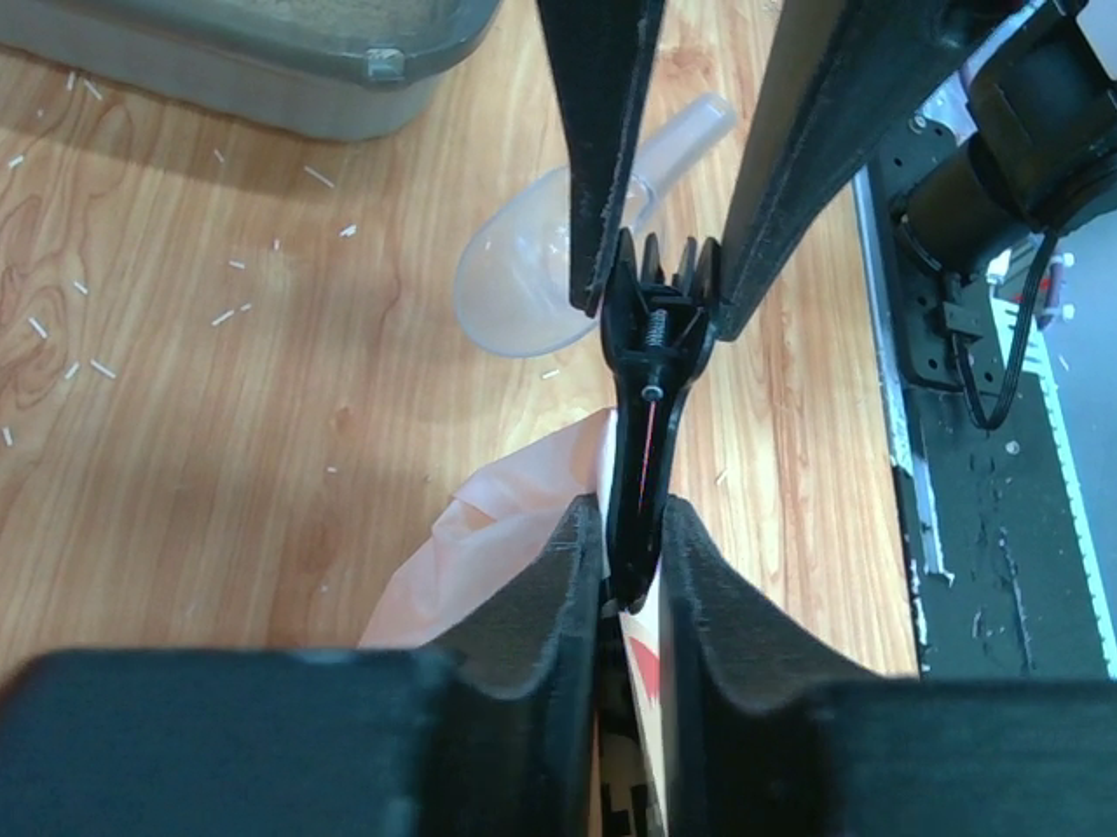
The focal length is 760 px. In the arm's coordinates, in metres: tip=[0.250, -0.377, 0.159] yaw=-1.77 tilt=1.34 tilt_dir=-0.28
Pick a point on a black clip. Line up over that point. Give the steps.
Black clip: at (658, 332)
Going straight down, the gripper lands at: (631, 513)
Gap right in the image ≈ -0.005 m, ignoring height (the point only appears right of the landing spot because of the viewpoint)
Gap up in the image ≈ 0.025 m
Image right, in the arm's axes = (cos(yaw), sin(yaw)) = (cos(-1.77), sin(-1.77)) = (-0.198, -0.980)
Image up, in the arm's axes = (-sin(yaw), cos(yaw)) = (0.980, -0.198)
Move = gap right × image right + gap up × image up = -0.005 × (-0.198, -0.980) + 0.025 × (0.980, -0.198) = (0.025, 0.000) m
New position = tip + move = (0.250, -0.377) + (0.025, 0.000) = (0.275, -0.377) m
Distance to move = √(0.025² + 0.000²) = 0.025 m
Already lined up (within 0.02 m)? 0.025 ≥ 0.02, so no
